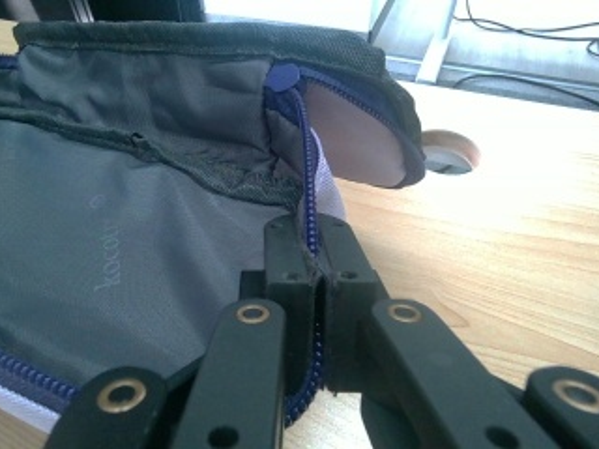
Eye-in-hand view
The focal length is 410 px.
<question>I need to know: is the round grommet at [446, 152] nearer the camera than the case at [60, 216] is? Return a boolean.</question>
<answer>false</answer>
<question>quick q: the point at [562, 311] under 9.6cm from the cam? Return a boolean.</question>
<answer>false</answer>
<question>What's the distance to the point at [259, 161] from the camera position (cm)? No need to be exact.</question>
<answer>16cm</answer>
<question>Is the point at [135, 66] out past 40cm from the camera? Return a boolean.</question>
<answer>false</answer>
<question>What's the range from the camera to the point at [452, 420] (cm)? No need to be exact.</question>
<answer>5cm</answer>
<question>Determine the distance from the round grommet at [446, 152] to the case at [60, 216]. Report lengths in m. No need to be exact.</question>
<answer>0.26m</answer>
